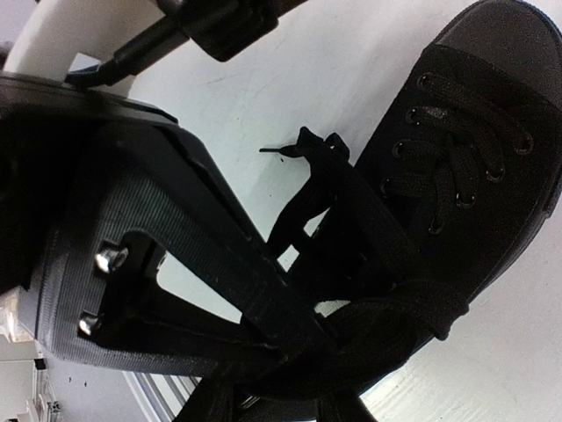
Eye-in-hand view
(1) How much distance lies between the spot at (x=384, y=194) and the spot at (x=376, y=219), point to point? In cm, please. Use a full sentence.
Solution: The actual distance between the spot at (x=384, y=194) and the spot at (x=376, y=219) is close to 1.8 cm.
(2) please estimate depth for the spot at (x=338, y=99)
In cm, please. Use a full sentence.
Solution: The camera is separated from the spot at (x=338, y=99) by 18.1 cm.
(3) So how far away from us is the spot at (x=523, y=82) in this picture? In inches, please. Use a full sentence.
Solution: The spot at (x=523, y=82) lies at roughly 3.2 in from the camera.
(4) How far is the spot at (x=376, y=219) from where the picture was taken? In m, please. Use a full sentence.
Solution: The range from the camera to the spot at (x=376, y=219) is 0.094 m.
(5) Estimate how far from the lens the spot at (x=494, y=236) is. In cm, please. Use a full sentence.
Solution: The spot at (x=494, y=236) appears at a camera distance of 9.5 cm.
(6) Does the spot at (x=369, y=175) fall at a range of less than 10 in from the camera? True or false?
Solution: True
